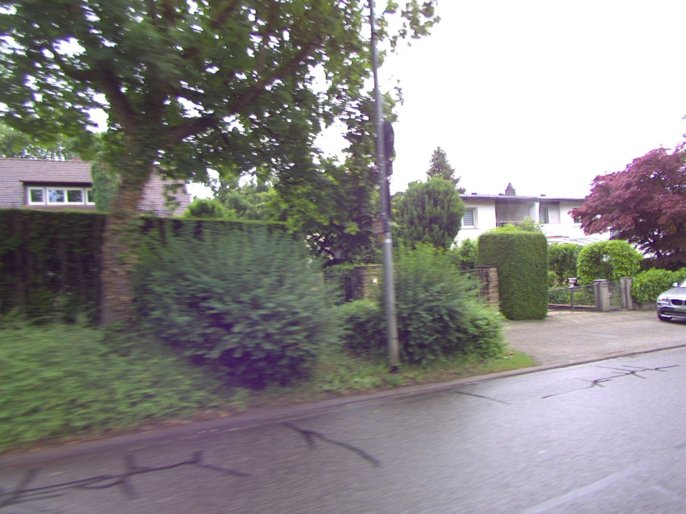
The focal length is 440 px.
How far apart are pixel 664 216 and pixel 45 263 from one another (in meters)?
24.3

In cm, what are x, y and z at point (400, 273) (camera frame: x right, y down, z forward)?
(94, 27, 721)

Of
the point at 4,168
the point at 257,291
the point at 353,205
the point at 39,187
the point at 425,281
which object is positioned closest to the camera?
the point at 257,291

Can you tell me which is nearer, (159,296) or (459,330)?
(159,296)

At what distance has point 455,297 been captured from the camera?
267 inches

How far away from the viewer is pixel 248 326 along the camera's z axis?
5.15 meters

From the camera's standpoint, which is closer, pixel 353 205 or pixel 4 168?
pixel 353 205

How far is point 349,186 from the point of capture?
8.00 m

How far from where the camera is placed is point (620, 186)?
66.7ft

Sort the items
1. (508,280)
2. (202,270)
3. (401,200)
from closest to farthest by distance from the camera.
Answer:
(202,270)
(508,280)
(401,200)

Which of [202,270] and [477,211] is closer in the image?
[202,270]

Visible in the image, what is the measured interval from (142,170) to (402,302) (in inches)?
165

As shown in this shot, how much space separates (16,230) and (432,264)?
7483 millimetres

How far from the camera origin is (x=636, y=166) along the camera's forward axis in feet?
65.2

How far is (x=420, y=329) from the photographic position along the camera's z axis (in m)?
6.97

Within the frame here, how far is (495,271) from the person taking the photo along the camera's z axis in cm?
1370

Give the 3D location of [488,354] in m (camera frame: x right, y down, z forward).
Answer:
(2.57, 1.67, 7.89)

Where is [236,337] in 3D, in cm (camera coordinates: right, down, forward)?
(-126, 91, 513)

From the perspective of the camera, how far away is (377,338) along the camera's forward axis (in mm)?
8309

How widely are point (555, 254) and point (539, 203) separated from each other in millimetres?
5029

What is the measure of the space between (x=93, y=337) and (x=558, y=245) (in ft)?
88.6

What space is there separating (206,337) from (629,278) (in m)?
17.5

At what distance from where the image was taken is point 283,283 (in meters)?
5.59
